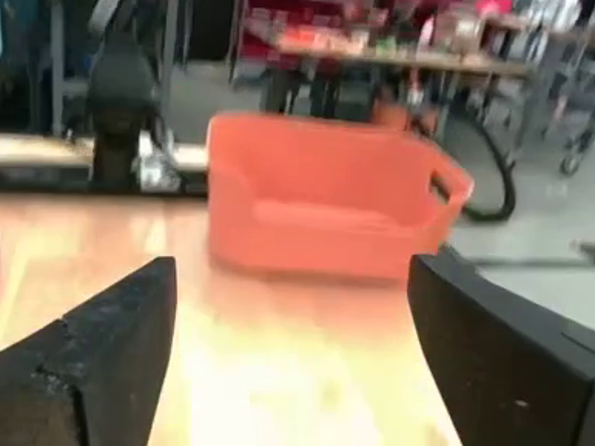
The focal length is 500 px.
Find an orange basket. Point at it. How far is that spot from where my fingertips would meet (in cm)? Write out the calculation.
Where the fingertips would meet: at (291, 274), depth ≈ 10.9 cm
Orange basket: at (327, 207), depth ≈ 66.1 cm
Ahead = object depth - fingertip depth = 66.1 - 10.9 = 55.2 cm
Right of the fingertips ≈ 10.1 cm
Down from the fingertips ≈ 0.6 cm
Distance = √(ahead² + right² + down²) = √(55.2² + 10.1² + 0.6²) = 56.1 cm
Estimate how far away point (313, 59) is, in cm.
296.8
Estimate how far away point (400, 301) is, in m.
0.51
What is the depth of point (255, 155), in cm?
60.9
